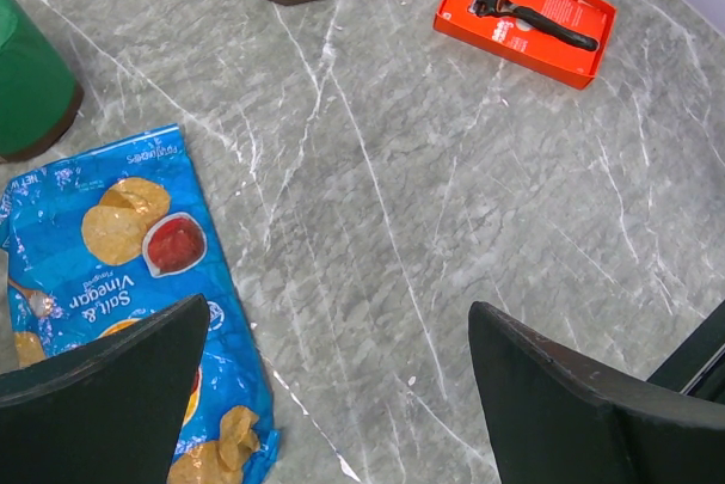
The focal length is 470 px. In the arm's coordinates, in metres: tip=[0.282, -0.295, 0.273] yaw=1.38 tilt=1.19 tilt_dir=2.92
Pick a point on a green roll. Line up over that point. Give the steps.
Green roll: at (28, 93)
Going straight down, the gripper lands at: (322, 368)
Gap right in the image ~ -0.244 m
Gap up in the image ~ 0.202 m
Image right, in the arm's axes = (cos(yaw), sin(yaw)) = (cos(1.38), sin(1.38)) = (0.190, 0.982)
Image up, in the arm's axes = (-sin(yaw), cos(yaw)) = (-0.982, 0.190)
Move = gap right * image right + gap up * image up = -0.244 * (0.190, 0.982) + 0.202 * (-0.982, 0.190) = (-0.245, -0.201) m
Target = tip + move = (0.282, -0.295) + (-0.245, -0.201) = (0.037, -0.496) m
Distance to move = sqrt((-0.245)**2 + (-0.201)**2) = 0.317 m
Lined up before the move (within 0.02 m)? 0.317 >= 0.02, so no
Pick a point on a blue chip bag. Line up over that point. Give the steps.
Blue chip bag: at (105, 231)
Going straight down, the gripper lands at: (322, 368)
Gap right in the image ~ -0.185 m
Gap up in the image ~ 0.105 m
Image right, in the arm's axes = (cos(yaw), sin(yaw)) = (cos(1.38), sin(1.38)) = (0.190, 0.982)
Image up, in the arm's axes = (-sin(yaw), cos(yaw)) = (-0.982, 0.190)
Move = gap right * image right + gap up * image up = -0.185 * (0.190, 0.982) + 0.105 * (-0.982, 0.190) = (-0.138, -0.162) m
Target = tip + move = (0.282, -0.295) + (-0.138, -0.162) = (0.144, -0.457) m
Distance to move = sqrt((-0.138)**2 + (-0.162)**2) = 0.213 m
Lined up before the move (within 0.02 m)? 0.213 >= 0.02, so no
